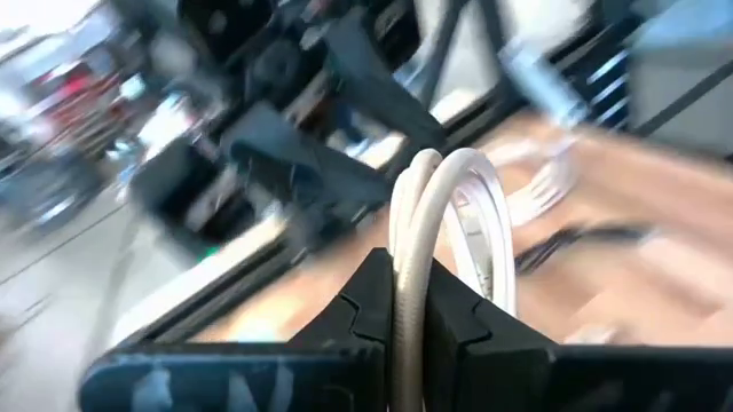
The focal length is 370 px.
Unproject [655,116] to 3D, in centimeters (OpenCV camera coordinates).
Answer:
(127.9, -41.6, 163.7)

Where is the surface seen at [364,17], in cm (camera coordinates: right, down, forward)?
(-0.2, -9.7, 18.7)

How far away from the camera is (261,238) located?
65.6 cm

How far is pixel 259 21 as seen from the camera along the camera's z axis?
0.601 feet

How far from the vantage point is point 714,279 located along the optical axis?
0.988 ft

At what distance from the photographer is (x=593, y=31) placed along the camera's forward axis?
2.153 feet

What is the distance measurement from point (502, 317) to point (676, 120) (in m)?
2.008

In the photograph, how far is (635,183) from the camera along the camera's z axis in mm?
407

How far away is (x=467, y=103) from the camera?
26.32 inches

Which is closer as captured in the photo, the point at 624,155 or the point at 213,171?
the point at 213,171

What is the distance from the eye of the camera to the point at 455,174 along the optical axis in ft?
0.328

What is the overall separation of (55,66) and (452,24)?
460.2 centimetres

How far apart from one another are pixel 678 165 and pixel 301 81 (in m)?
0.425

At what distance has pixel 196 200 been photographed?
0.175 metres

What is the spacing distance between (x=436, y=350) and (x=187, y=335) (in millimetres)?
581

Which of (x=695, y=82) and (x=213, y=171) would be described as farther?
(x=695, y=82)

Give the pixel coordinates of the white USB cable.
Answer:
(423, 220)

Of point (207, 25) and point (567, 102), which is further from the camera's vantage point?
point (567, 102)
